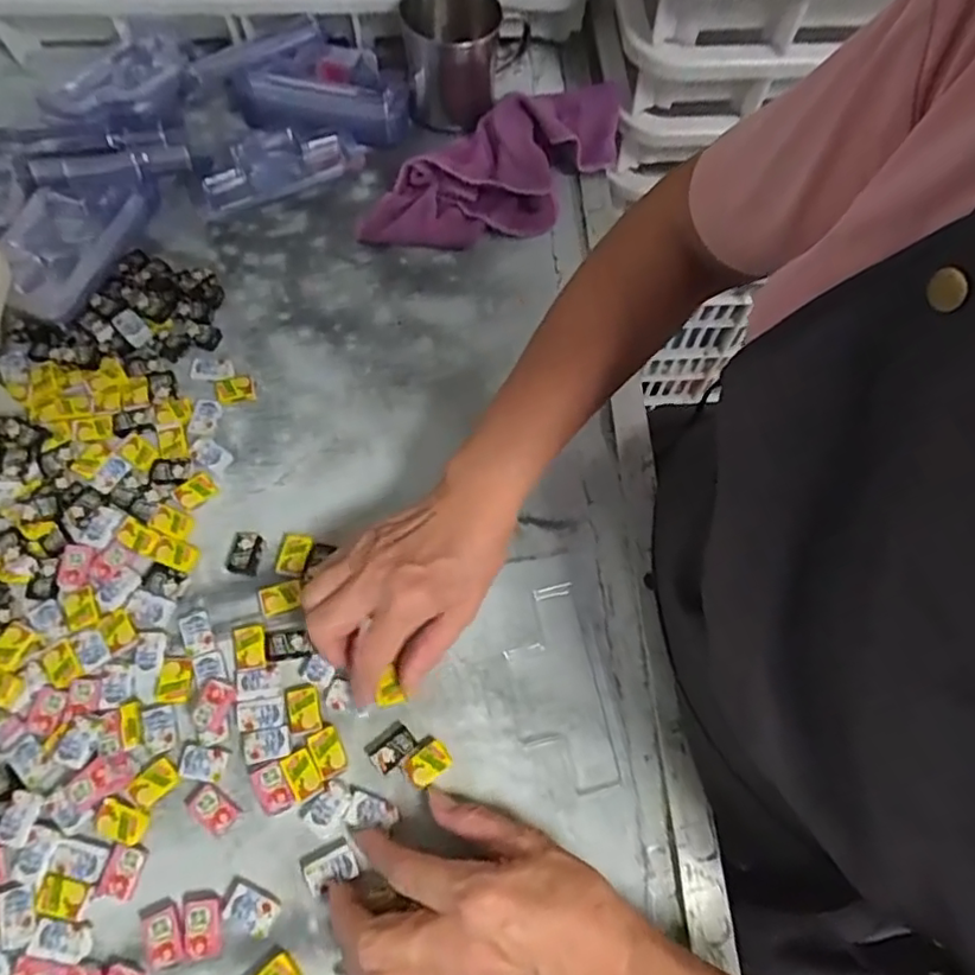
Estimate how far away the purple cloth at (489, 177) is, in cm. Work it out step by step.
Opposite edges: (375, 205), (614, 163)
Actual span ~ 19.9 cm
Span in pixels = sqrt((614 - 375)**2 + (205 - 163)**2) = 243 px
Focal length ~ 680 px
Distance = focal length * actual span / span in pixels = 680 * 19.9 / 243 = 55.7 cm
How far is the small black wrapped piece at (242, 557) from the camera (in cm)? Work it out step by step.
Opposite edges: (251, 531), (238, 574)
Actual span ~ 2.9 cm
Span in pixels = sqrt((251 - 238)**2 + (574 - 531)**2) = 45 px
Distance = focal length * actual span / span in pixels = 680 * 2.9 / 45 = 43.8 cm
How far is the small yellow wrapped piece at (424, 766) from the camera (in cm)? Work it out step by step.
Opposite edges: (408, 779), (444, 744)
Actual span ~ 2.9 cm
Span in pixels = sqrt((444 - 408)**2 + (779 - 744)**2) = 50 px
Distance = focal length * actual span / span in pixels = 680 * 2.9 / 50 = 39.4 cm
